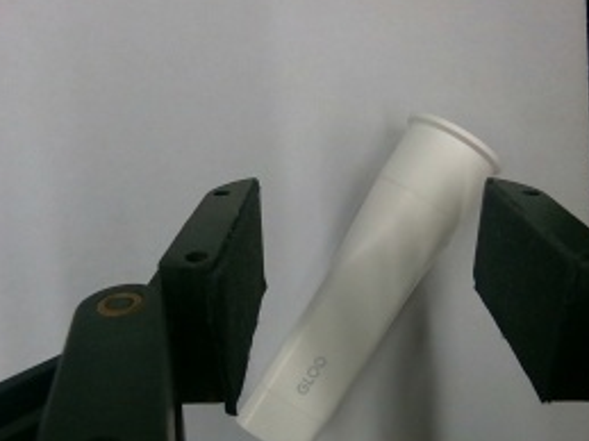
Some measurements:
Relative to the camera, the surface at [271, 42] sits at a depth of one hundred forty-four millimetres.
Of the surface at [374, 151] and the white tube at [371, 285], the one farther from the camera is the surface at [374, 151].
From the lens, the surface at [324, 348] is about one hundred twenty-one millimetres away.
From where the picture was taken, the surface at [262, 380] is about one hundred twenty-five millimetres away.
Along the camera's viewing axis, the surface at [324, 128] is one hundred forty-two millimetres out.
